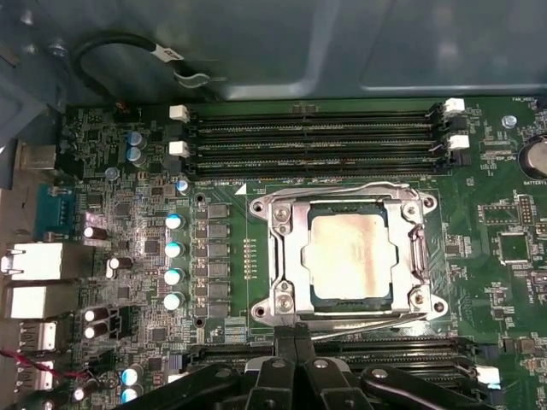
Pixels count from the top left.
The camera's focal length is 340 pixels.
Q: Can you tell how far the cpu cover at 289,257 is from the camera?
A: 7.0 in.
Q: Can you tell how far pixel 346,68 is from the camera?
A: 6.7 in.
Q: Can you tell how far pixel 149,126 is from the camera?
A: 7.6 in.
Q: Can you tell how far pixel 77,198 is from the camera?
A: 7.4 in.
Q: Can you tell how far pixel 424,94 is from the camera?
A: 7.7 in.
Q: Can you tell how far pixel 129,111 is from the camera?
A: 7.4 in.
